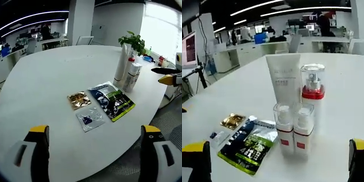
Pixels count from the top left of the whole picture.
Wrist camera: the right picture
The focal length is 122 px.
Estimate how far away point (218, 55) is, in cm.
323.4
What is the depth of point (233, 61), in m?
3.549
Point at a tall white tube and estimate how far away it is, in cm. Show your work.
Pixel: (284, 80)
Edges: (271, 79), (299, 79)
Span in the image = 299 - 271 = 28 px
Actual span ≈ 4.9 cm
Depth = focal length · actual span / span in the image = 122 · 4.9 / 28 = 21.4 cm
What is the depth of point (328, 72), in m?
0.603
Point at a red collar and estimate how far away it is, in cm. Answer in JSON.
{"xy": [313, 95], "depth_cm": 19.0}
